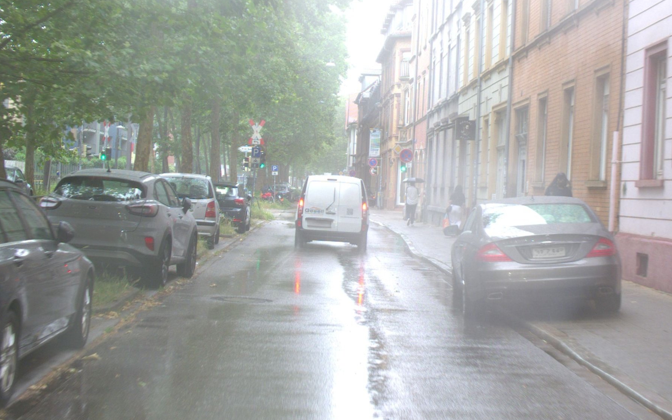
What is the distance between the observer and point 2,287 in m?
7.43

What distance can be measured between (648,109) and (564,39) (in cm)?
766

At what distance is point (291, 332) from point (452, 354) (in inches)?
75.6

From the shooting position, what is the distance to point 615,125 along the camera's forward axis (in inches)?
890

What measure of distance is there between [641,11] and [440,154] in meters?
35.8

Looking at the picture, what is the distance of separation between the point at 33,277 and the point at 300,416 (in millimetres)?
2049

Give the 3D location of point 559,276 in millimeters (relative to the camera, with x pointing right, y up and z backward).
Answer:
(2467, -731, -14150)

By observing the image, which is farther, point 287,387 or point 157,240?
point 157,240

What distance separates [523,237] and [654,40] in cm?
636

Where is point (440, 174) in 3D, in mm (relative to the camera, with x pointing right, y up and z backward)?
(4572, 1551, -56103)

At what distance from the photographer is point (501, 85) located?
3644cm

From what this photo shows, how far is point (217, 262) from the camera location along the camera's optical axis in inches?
903

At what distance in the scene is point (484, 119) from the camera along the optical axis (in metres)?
39.7

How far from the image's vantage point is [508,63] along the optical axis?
34.3m

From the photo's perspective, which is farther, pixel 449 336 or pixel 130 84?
pixel 130 84

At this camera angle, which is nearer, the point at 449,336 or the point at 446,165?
the point at 449,336

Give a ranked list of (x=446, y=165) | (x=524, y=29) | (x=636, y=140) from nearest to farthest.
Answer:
1. (x=636, y=140)
2. (x=524, y=29)
3. (x=446, y=165)

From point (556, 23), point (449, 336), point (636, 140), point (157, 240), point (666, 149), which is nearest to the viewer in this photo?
point (449, 336)

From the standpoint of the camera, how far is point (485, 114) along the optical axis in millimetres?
39792

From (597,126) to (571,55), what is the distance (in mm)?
2935

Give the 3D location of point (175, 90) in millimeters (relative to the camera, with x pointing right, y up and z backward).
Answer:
(-1762, 1304, -14159)

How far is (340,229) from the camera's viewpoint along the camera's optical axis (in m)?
30.1

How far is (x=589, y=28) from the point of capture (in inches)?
956
